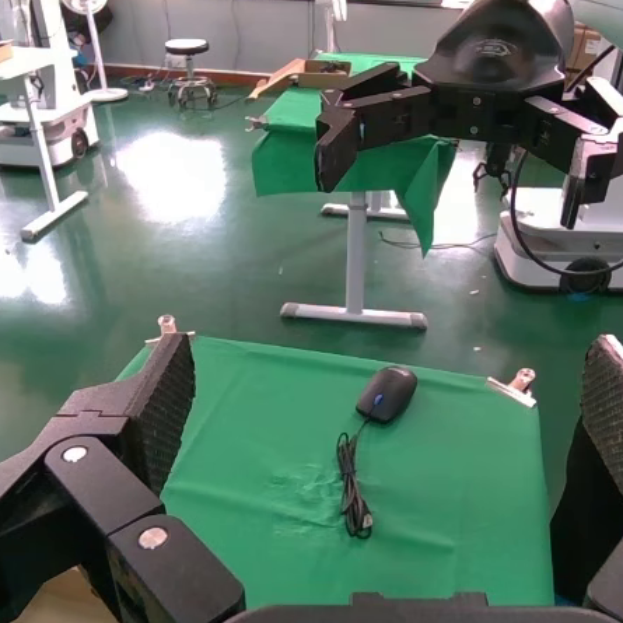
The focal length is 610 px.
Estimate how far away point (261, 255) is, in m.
3.106
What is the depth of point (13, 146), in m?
4.009
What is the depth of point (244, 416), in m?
0.821
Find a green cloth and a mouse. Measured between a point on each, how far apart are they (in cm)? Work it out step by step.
Green cloth: pixel (451, 465), depth ≈ 77.2 cm
Mouse: pixel (388, 391), depth ≈ 84.4 cm
Difference in the image plane ≈ 11.5 cm
Depth difference = 84.4 - 77.2 = 7.2 cm
Distance = sqrt(difference in the image plane^2 + depth difference^2) = sqrt(11.5^2 + 7.2^2) = 13.6 cm
